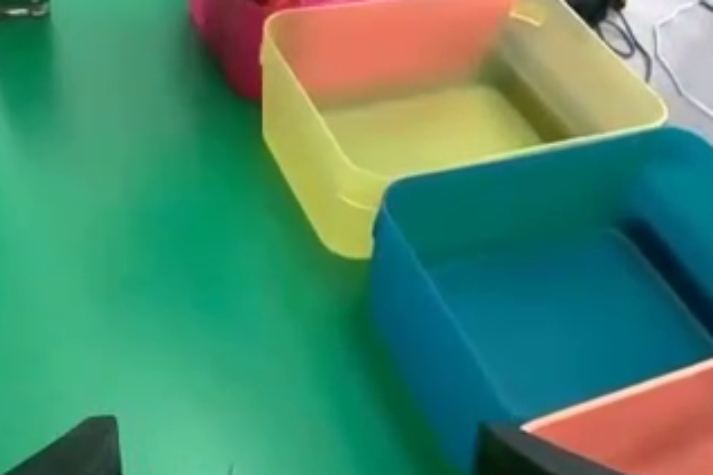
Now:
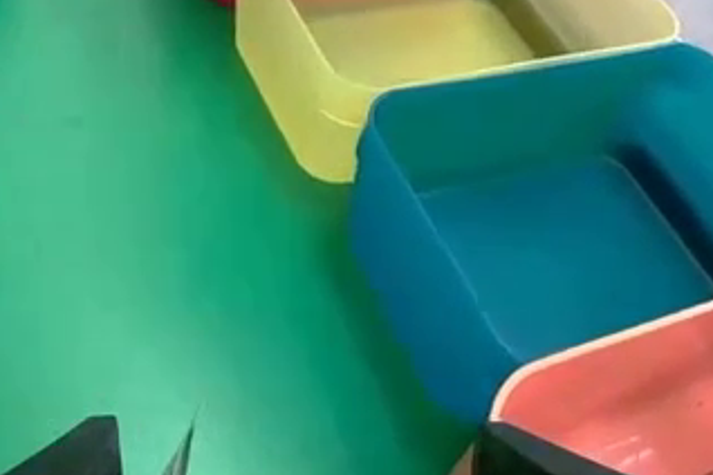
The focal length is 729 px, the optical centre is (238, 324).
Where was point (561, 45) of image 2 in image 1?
[565, 128]
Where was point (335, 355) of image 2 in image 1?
[358, 417]
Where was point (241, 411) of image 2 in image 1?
[272, 469]
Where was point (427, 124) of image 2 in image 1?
[436, 206]
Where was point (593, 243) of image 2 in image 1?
[599, 309]
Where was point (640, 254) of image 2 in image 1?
[644, 318]
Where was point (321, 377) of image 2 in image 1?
[346, 438]
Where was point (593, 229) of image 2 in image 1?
[598, 296]
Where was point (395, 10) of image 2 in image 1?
[408, 99]
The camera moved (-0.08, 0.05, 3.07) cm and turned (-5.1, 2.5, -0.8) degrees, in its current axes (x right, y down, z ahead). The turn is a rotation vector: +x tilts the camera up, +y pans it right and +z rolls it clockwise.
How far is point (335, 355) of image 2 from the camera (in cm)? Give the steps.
Match in image 1: (358, 417)
Lens distortion: small
Corrected for the turn = (358, 417) rotated by (5.1, -2.5, 0.8) degrees = (324, 353)
Disparity in x = 324 - 335 = -11 px
Pixels from centre = 324 - 238 = 86 px
Depth = (focal length · move right - pixels from centre · move ahead) / disparity = (729 · (-0.08) - 86 · 3.07) / (-11) = (-58.32 - 264.02) / (-11) = -322.34 / (-11) = 29.3 cm
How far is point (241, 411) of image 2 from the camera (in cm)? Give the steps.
Match in image 1: (272, 469)
Lens distortion: small
Corrected for the turn = (272, 469) rotated by (5.1, -2.5, 0.8) degrees = (238, 403)
Disparity in y = 403 - 411 = -8 px, too small to triangulate
Estimated depth ≈ 27.9 cm
